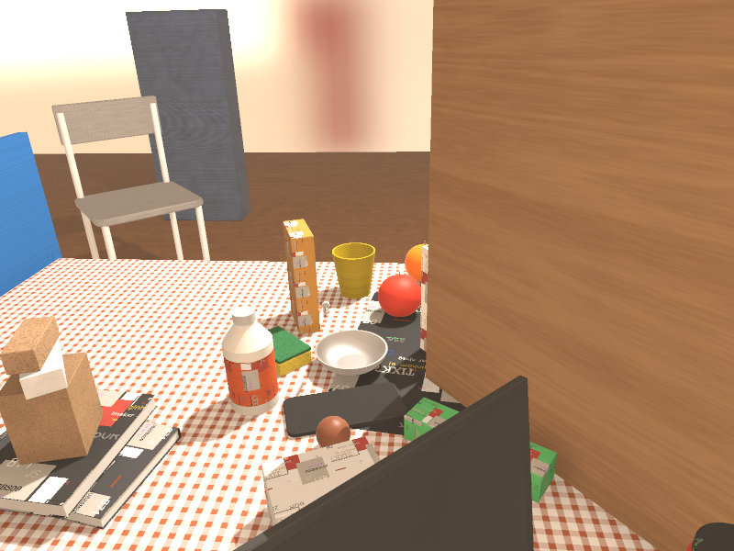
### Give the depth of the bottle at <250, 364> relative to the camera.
72.1 cm

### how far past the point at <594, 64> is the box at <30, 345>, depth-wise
10.7 cm

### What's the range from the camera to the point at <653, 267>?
47.8 cm

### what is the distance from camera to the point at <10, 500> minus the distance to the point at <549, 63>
7.9 cm

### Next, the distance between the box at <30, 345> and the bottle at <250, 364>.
24.7 cm

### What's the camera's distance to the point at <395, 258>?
289.6 cm

